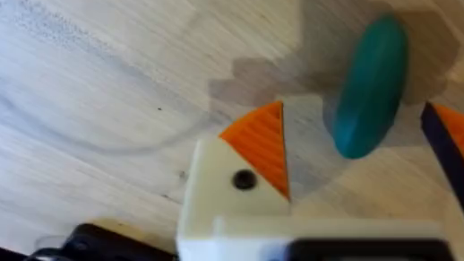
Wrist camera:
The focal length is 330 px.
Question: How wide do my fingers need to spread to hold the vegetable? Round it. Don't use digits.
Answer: three centimetres

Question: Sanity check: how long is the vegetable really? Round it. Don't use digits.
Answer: nine centimetres

